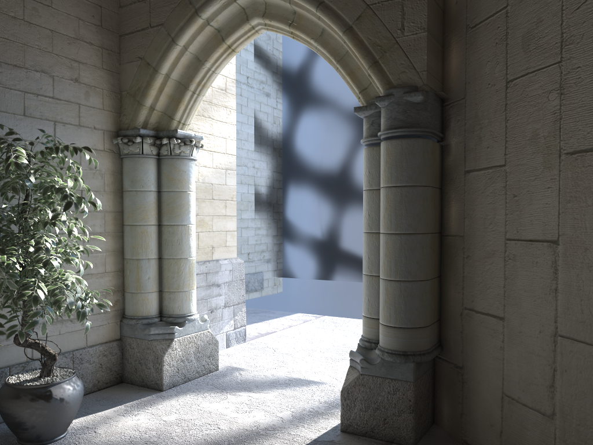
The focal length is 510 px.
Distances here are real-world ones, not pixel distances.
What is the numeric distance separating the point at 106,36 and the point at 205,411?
251 cm

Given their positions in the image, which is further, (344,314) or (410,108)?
(344,314)

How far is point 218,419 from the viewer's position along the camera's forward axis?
9.52 feet

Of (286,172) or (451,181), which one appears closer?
(451,181)

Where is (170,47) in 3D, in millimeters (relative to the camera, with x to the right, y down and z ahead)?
(-800, -1265, 3259)

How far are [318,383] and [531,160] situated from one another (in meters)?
2.12

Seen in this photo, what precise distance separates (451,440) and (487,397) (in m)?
0.40

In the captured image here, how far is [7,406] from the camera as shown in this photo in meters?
2.47

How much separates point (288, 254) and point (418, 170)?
2699 mm

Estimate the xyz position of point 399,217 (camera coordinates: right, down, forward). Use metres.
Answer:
(0.51, -0.14, 2.51)

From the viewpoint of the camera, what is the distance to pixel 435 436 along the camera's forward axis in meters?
2.67

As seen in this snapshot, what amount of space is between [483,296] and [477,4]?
4.49 feet

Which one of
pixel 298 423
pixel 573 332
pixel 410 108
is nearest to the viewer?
pixel 573 332

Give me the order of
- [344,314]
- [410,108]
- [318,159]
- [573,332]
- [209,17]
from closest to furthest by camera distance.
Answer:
[573,332]
[410,108]
[209,17]
[318,159]
[344,314]

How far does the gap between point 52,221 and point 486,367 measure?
2117 millimetres

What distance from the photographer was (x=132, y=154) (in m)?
3.43

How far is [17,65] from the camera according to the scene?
289 centimetres

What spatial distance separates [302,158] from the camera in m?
4.95

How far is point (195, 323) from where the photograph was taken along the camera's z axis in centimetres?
363

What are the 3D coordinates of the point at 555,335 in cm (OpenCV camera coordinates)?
(99, 34, 196)

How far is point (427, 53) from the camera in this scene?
245cm

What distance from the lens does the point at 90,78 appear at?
10.9ft
